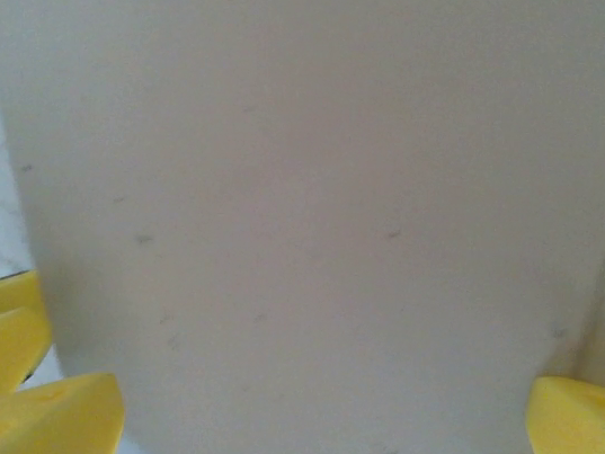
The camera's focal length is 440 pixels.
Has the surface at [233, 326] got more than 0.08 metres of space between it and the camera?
Yes
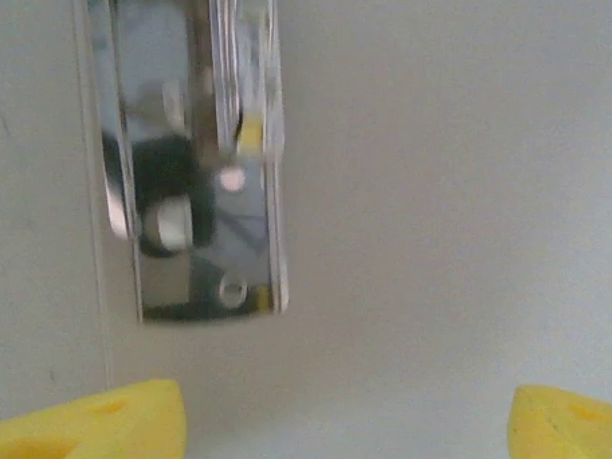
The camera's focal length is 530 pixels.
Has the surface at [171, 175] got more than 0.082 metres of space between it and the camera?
Yes
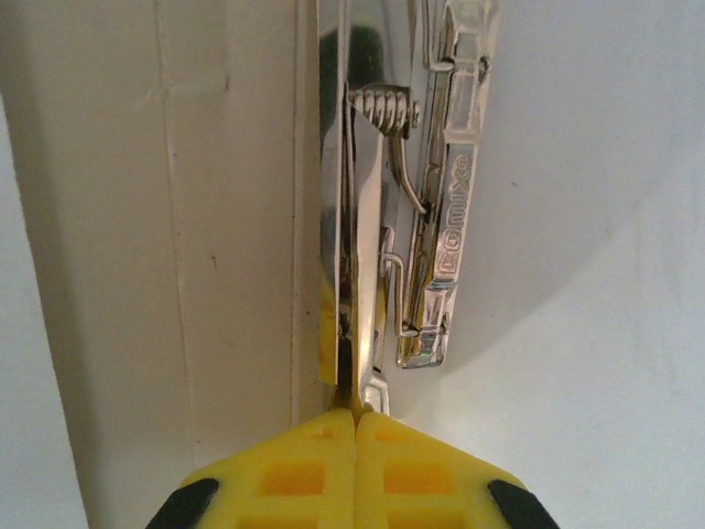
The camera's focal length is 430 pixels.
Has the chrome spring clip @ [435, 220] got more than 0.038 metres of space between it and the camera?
Yes
